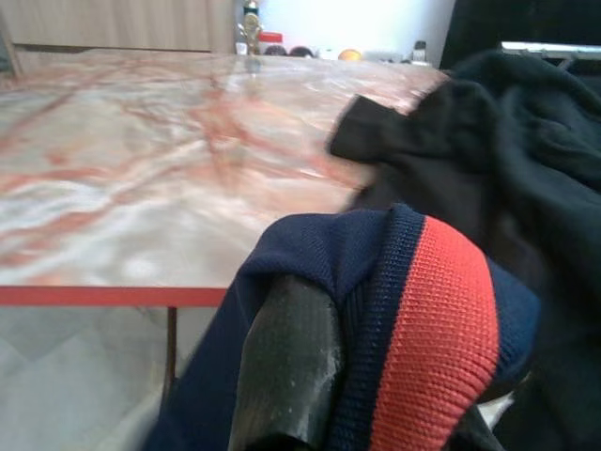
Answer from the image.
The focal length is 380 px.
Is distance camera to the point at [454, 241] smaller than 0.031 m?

Nope

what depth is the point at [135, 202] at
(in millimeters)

Depth: 266 mm.

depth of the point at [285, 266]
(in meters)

Roughly 0.075 m from the viewpoint.

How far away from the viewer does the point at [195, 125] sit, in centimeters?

The point at [195, 125] sits about 41.6 cm away.

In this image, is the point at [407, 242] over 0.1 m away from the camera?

Nope

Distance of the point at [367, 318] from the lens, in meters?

Estimated at 0.062 m.

